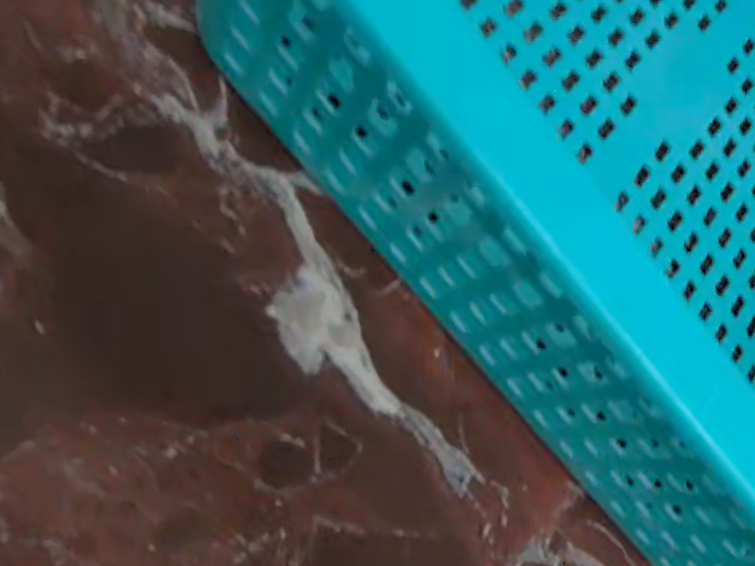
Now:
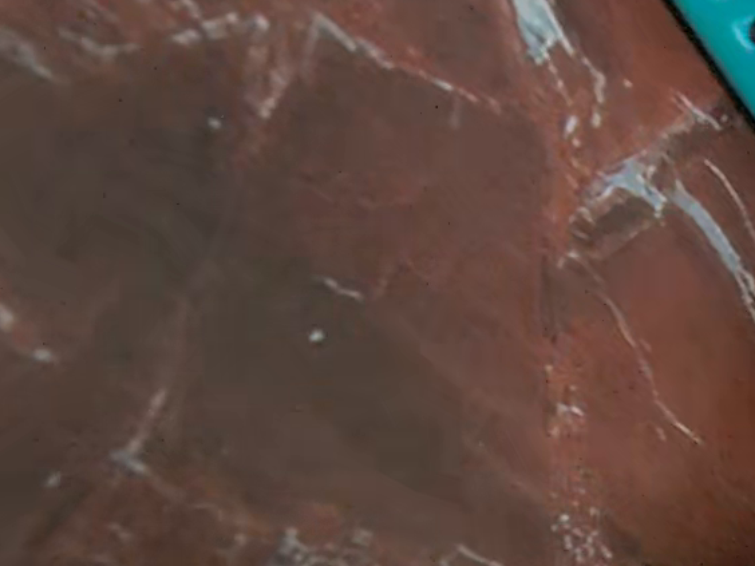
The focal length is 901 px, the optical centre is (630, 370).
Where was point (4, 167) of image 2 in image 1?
out of view
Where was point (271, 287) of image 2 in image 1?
out of view
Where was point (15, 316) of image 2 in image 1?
out of view
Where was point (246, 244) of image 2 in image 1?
out of view
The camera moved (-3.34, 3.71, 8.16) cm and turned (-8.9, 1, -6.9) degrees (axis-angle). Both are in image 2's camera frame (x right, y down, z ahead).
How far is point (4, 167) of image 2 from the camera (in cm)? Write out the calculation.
In image 1: out of view, so can't triangulate
Depth by eye ≈ 10.2 cm
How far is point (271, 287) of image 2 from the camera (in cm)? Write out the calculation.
In image 1: out of view, so can't triangulate
Depth by eye ≈ 12.1 cm
